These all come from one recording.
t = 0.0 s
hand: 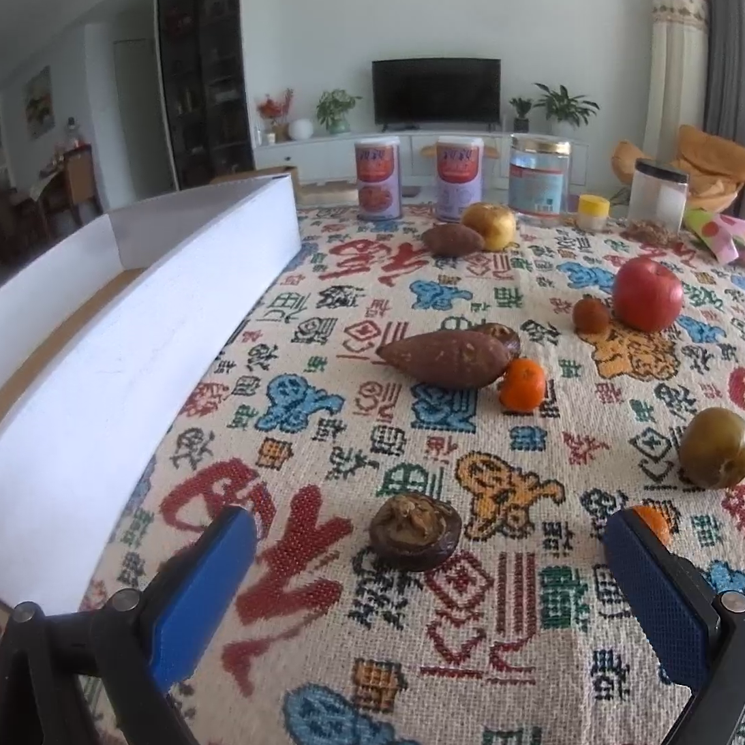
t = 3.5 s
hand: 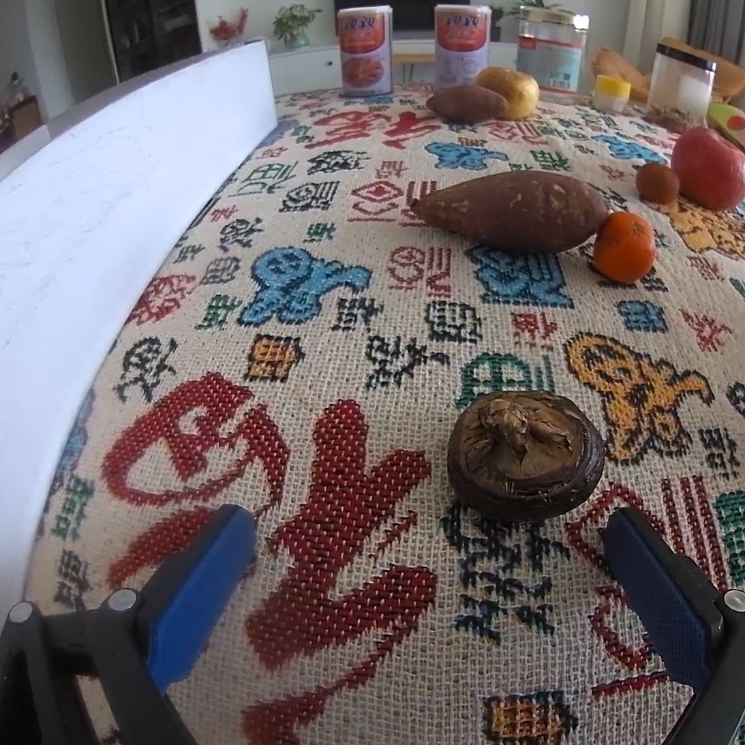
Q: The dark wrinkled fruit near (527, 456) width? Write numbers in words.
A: Four centimetres.
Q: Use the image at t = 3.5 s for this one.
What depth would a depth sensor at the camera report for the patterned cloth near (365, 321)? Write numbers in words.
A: Sixteen centimetres.
